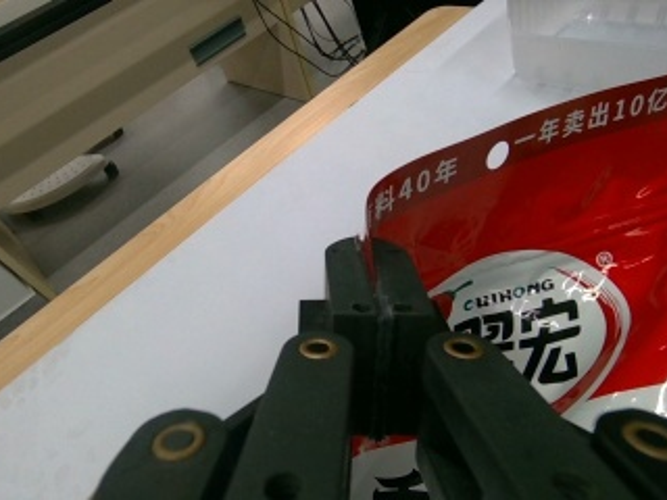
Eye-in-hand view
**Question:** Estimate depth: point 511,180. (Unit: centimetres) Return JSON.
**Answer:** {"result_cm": 13.2}

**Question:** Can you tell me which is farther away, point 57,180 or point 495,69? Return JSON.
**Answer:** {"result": "point 57,180"}

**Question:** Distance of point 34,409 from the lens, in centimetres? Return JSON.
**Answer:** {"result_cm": 31.7}

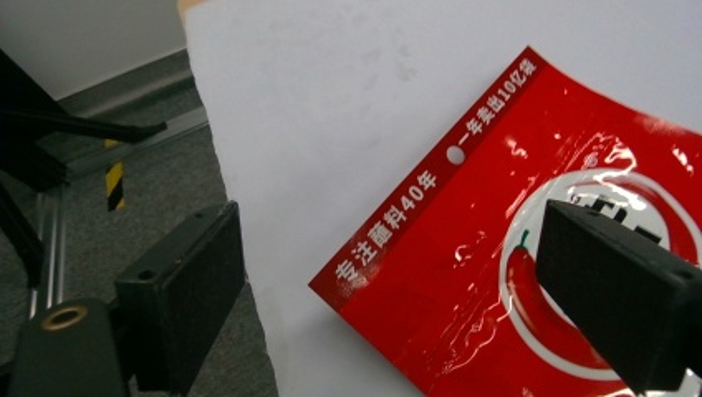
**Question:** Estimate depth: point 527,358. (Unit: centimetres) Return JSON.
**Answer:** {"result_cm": 12.1}

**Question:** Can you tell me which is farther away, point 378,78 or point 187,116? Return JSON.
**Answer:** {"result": "point 187,116"}

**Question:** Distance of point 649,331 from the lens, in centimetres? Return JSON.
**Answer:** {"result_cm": 6.3}

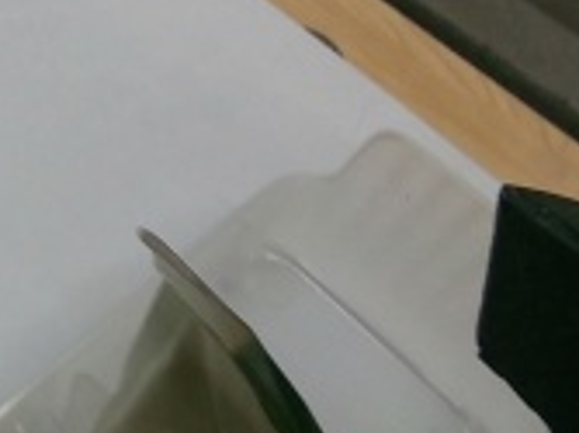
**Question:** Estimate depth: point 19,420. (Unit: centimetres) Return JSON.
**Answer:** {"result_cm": 27.1}

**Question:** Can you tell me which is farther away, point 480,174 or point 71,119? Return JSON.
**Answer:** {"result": "point 480,174"}

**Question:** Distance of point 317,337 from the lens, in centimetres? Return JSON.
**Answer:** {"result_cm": 33.4}

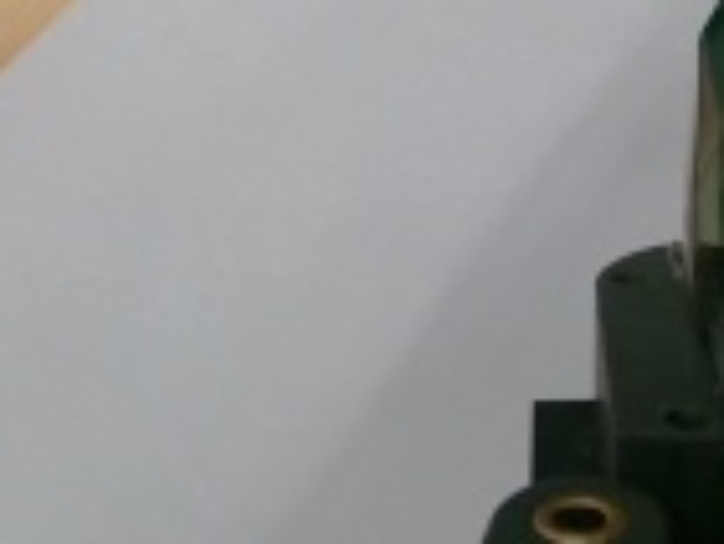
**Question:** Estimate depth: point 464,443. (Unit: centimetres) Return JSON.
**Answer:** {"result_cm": 27.1}

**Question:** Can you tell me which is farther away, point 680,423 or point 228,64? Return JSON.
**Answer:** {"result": "point 228,64"}

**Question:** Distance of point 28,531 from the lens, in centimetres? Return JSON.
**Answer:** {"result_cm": 30.4}

